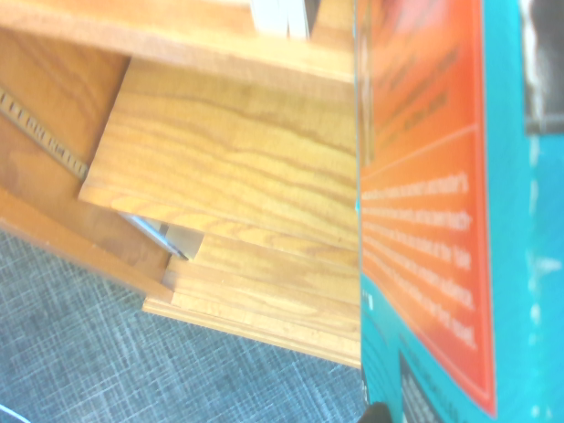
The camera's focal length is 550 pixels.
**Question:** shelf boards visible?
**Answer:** yes

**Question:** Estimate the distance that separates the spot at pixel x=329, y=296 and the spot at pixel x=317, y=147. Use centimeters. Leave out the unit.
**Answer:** 35.4

